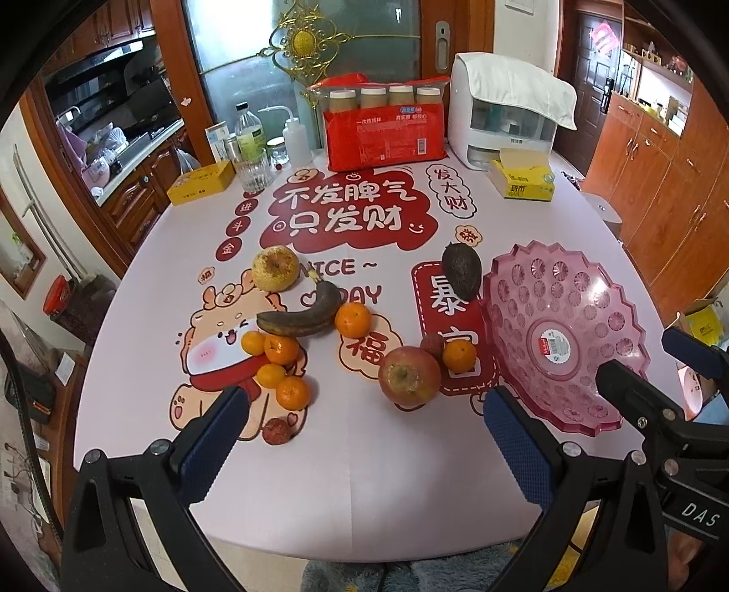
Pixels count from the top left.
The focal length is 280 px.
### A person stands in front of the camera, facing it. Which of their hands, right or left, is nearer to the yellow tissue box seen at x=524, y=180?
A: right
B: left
B

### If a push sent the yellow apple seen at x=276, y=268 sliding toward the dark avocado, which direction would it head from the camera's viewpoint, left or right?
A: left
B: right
B

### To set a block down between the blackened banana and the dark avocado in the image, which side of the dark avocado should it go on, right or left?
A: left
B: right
A

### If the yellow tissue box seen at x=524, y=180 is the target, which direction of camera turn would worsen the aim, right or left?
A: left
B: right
A

